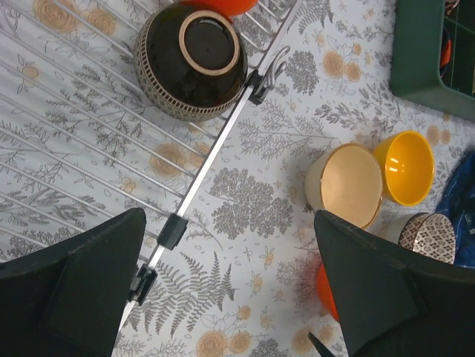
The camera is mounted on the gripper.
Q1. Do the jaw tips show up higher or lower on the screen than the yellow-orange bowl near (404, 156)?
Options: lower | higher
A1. lower

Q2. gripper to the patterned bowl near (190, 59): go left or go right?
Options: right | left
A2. left

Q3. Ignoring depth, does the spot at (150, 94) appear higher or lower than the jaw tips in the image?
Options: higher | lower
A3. higher

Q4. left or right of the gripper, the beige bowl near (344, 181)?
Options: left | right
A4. right

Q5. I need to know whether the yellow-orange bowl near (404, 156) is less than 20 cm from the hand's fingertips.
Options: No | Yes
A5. No

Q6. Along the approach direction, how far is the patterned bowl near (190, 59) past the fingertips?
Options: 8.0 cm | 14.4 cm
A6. 14.4 cm

